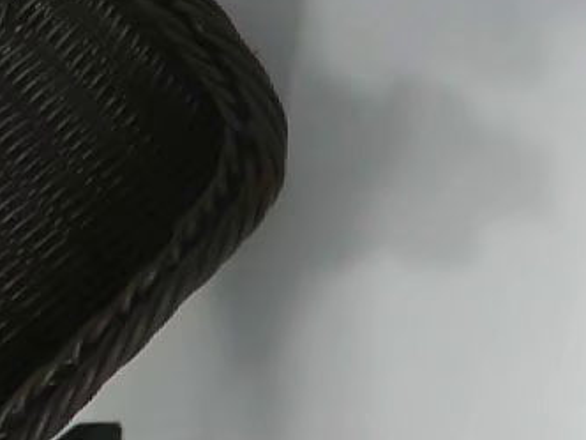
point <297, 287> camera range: 339 millimetres
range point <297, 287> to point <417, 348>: 51 millimetres
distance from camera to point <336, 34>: 345 millimetres
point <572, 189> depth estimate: 309 millimetres
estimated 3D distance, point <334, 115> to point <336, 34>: 31 millimetres
